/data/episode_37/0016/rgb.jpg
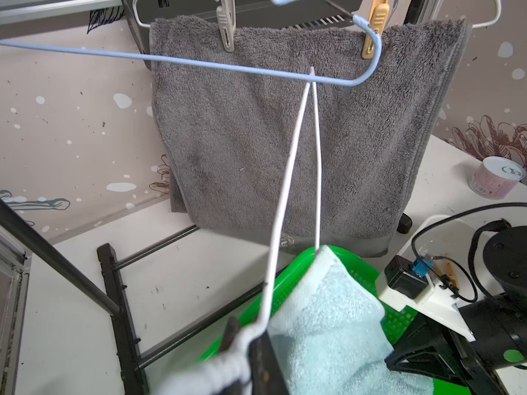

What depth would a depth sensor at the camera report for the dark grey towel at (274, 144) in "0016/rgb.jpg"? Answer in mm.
374 mm
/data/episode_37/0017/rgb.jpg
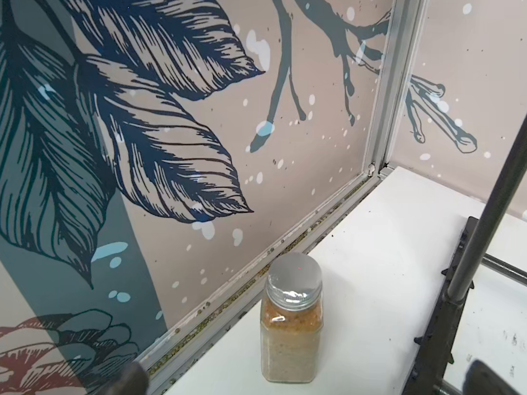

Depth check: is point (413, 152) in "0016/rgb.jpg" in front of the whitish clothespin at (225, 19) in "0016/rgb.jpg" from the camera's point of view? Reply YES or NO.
NO
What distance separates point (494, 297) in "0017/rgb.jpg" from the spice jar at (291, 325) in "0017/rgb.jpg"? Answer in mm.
273 mm
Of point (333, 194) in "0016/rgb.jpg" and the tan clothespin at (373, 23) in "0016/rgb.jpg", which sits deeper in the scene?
point (333, 194) in "0016/rgb.jpg"
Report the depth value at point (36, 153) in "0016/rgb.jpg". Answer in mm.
447 mm
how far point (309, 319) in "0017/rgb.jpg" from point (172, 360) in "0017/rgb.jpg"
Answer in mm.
179 mm
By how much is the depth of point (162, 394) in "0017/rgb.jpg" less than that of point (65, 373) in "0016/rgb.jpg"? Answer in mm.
74 mm
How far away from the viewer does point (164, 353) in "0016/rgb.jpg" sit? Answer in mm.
398 mm
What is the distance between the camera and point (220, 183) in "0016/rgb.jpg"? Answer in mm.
424 mm
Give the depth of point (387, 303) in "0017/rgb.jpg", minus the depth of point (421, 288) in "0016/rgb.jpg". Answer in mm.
80 mm
